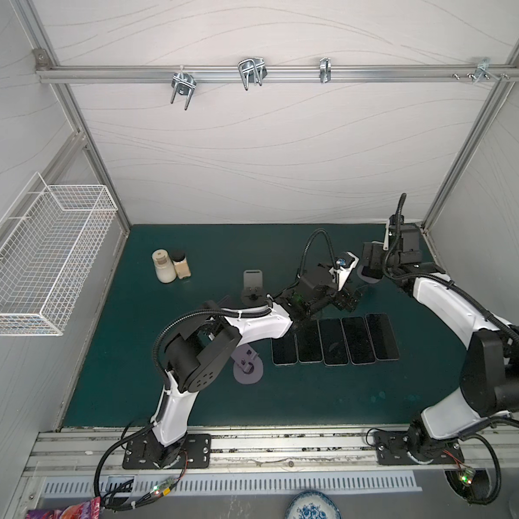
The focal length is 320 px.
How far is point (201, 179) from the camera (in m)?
1.097
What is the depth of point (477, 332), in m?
0.473
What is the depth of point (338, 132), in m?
0.964
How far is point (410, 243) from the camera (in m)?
0.700
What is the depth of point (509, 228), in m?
0.872
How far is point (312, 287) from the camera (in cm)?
67.3
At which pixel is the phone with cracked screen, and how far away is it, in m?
(356, 330), 0.953 m
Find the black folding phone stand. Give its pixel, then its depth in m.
(305, 281), 0.685 m
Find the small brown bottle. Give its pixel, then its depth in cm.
(180, 261), 101.6 cm
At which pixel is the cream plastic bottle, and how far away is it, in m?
(166, 272), 1.053 m
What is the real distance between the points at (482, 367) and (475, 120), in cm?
82.0
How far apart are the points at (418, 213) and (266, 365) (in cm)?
84.0
